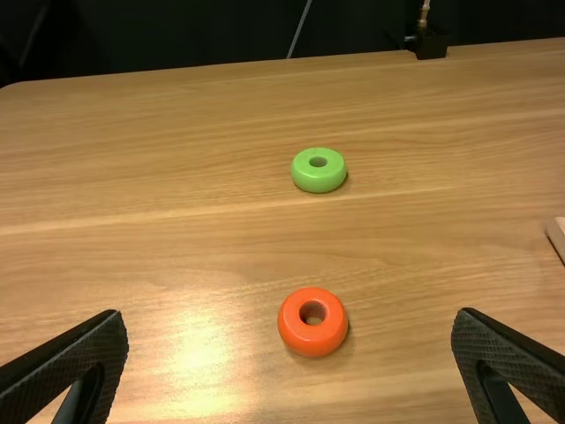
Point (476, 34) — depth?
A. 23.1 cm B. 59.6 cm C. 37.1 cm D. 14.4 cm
B
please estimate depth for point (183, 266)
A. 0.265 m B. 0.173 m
A
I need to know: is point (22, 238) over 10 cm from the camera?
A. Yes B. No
A
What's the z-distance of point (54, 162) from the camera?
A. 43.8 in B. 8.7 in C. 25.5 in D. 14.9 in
D
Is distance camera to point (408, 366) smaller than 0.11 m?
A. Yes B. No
B
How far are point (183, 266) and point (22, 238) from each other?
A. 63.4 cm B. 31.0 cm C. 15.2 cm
C
